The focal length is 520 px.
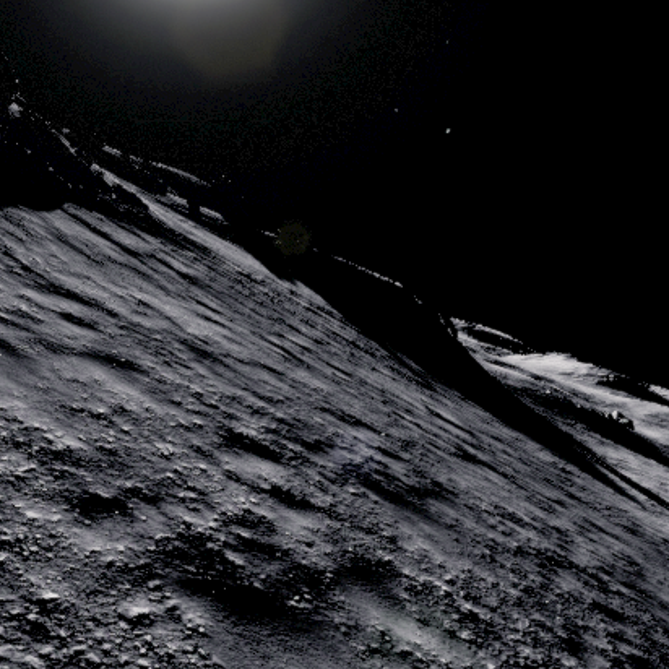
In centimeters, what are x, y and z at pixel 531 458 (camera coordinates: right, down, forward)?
(699, 442, 1873)

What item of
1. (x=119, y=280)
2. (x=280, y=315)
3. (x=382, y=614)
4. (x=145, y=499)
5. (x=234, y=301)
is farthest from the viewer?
(x=280, y=315)

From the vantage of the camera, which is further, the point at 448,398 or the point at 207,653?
the point at 448,398

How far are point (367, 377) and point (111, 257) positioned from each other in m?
8.04

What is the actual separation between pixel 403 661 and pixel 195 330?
747 centimetres

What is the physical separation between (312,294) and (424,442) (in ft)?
65.9

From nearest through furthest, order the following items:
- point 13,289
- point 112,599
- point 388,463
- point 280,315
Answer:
point 112,599 < point 13,289 < point 388,463 < point 280,315

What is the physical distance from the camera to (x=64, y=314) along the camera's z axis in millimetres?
7470

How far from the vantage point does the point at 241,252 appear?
106ft

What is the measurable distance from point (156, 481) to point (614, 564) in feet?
34.5

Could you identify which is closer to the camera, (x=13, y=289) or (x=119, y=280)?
(x=13, y=289)

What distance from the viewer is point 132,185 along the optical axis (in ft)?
122

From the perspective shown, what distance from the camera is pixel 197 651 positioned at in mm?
3384

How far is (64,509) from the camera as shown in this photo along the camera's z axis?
12.8 feet

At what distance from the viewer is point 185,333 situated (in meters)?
9.86

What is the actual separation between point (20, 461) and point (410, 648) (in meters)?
3.69

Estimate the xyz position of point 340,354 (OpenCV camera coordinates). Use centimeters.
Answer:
(16, 67, 1706)

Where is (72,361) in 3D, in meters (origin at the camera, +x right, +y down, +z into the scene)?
(-3.20, 0.33, 6.23)

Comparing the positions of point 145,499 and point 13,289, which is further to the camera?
point 13,289

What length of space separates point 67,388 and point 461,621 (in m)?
4.92

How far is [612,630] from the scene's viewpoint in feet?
25.2

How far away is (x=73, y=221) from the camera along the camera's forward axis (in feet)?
42.7

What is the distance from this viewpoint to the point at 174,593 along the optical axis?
3.74m
